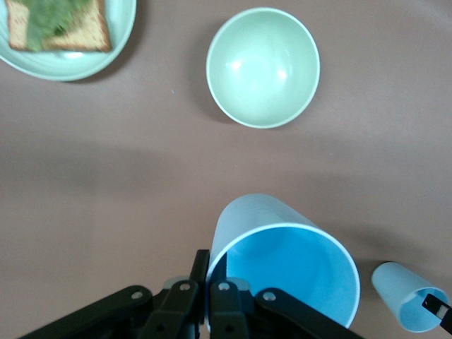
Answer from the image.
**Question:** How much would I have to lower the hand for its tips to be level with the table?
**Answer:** The fingertips are 9.7 in off the table.

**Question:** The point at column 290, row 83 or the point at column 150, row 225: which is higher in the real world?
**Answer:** The one that's higher is the point at column 290, row 83.

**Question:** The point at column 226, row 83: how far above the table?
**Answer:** The point at column 226, row 83 is 0.9 in above the table.

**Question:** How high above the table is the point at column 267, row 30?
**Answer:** Relative to the table, the height of the point at column 267, row 30 is 1.2 in.

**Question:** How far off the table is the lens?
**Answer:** The camera is 15.4 in above the table.

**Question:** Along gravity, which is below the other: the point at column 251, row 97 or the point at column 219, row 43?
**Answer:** Of the point at column 251, row 97 and the point at column 219, row 43, the point at column 251, row 97 is lower.

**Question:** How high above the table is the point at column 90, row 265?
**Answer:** Measured up from the table, the point at column 90, row 265 is at 0.0 in.

